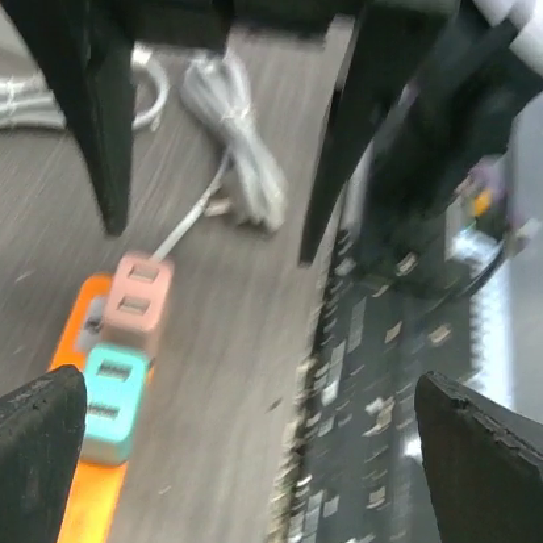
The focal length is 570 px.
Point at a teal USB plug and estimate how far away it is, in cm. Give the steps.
Position in the image: (117, 366)
Opposite edges: (96, 463), (120, 348)
Span in pixels = sqrt((120 - 96)^2 + (463 - 348)^2) = 117 px
Actual span: about 5.0 cm
Depth = focal length * actual span / span in pixels = 570 * 5.0 / 117 = 24.4 cm
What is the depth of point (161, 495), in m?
0.290
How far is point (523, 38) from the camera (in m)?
0.304
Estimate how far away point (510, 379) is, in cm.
37.7
